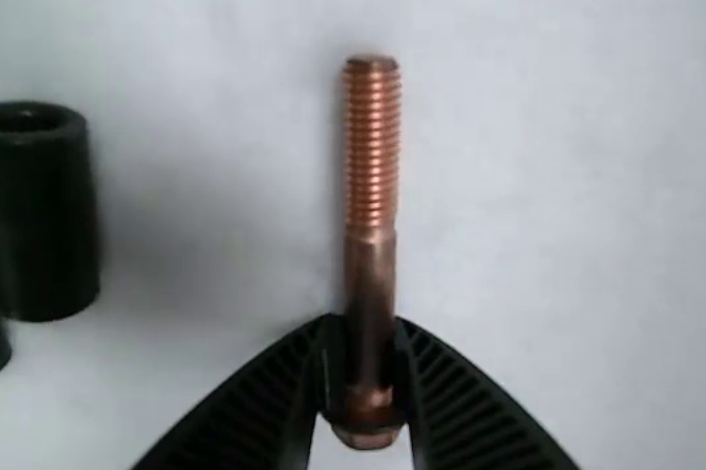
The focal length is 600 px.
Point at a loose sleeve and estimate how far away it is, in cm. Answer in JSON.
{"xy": [34, 205], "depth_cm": 9.5}
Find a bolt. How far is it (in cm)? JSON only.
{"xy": [367, 172], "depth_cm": 10.3}
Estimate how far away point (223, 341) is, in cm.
12.6
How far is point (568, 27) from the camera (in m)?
0.096
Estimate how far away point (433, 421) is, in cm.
9.9
